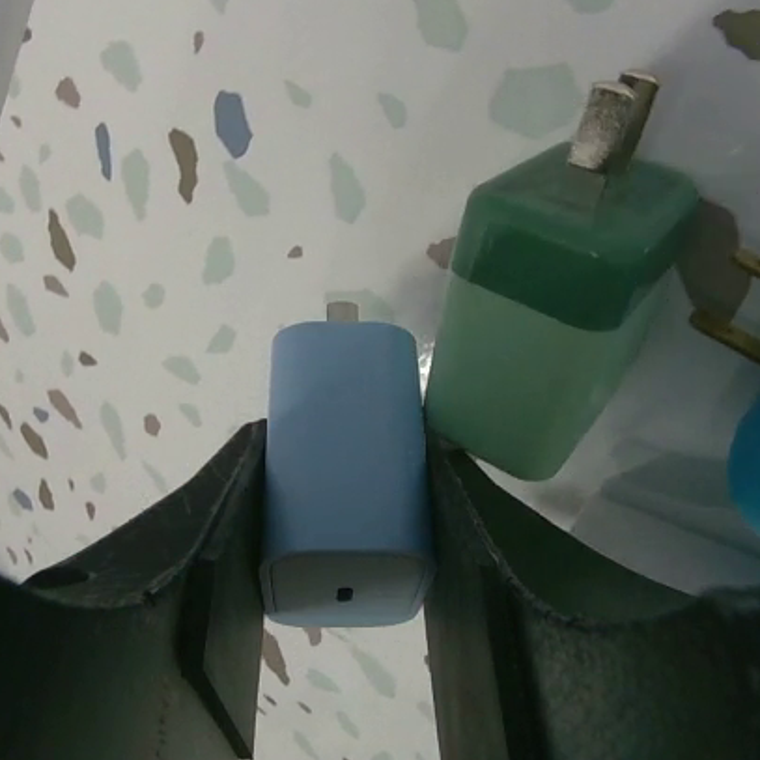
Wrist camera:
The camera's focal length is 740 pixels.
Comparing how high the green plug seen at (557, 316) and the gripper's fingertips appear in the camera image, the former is higher.
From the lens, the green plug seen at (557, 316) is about 4.1 inches away.
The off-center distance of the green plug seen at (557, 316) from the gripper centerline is 1.2 inches to the right.
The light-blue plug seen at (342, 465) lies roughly 1.0 inches from the fingertips.
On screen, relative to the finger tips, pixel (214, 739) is lower.
